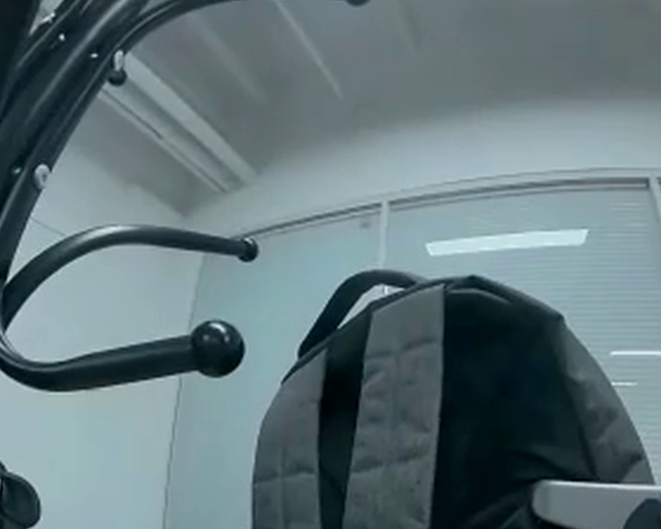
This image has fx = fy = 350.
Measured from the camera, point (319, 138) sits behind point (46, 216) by 1.7 feet.
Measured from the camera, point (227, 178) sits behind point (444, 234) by 2.5 feet.
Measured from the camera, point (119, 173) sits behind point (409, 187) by 1.1 feet.
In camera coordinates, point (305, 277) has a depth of 5.5 feet.
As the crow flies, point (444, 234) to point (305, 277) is 2.1 feet.
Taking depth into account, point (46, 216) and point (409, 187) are 5.6 feet apart.
